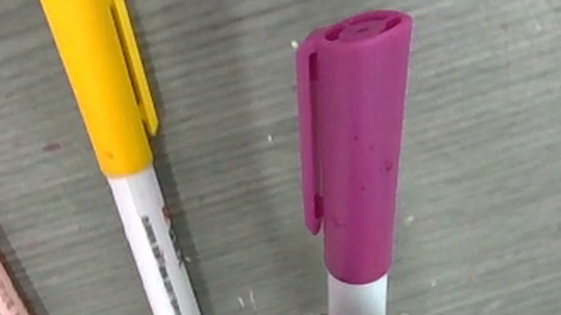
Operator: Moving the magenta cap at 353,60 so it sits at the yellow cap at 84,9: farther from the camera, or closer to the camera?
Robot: Farther.
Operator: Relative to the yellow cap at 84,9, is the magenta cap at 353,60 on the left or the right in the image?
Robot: Right.
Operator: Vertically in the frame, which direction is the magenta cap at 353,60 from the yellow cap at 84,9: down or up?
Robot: Down.
